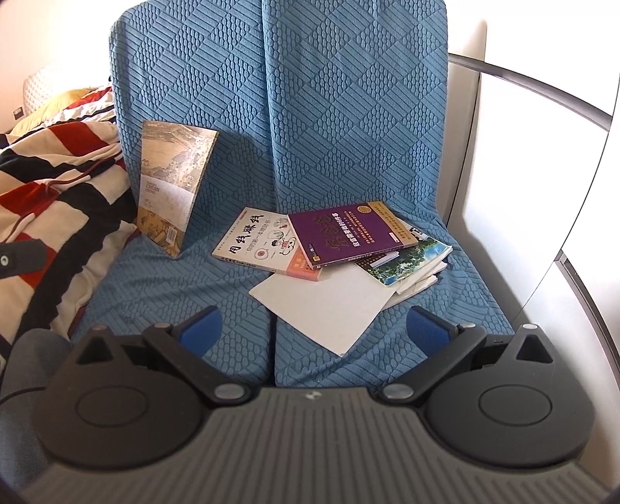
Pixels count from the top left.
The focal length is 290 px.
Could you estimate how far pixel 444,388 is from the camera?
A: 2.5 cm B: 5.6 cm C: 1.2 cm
B
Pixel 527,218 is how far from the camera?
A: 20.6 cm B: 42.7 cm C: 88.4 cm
B
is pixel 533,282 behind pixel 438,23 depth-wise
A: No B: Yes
B
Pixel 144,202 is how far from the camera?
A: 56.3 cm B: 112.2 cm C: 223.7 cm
A
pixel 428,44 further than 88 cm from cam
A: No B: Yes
A
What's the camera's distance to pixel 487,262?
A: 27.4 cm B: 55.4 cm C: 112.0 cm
B
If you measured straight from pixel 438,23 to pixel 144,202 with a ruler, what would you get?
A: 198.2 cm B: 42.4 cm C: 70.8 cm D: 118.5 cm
C
